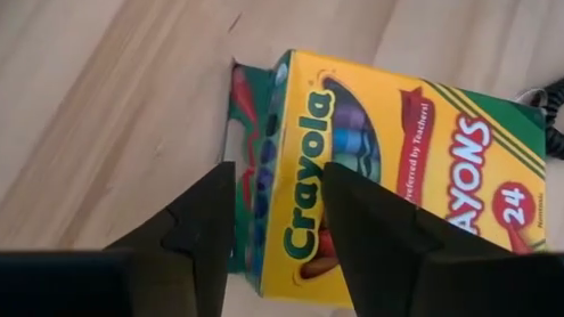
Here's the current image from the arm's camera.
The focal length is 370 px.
Query: The box seen at 441,141 sits on which side of the fingers, left or right?
Result: right
Query: Which way in the onboard image, up or down, gets the tool pointing at the box seen at 441,141?
Result: up
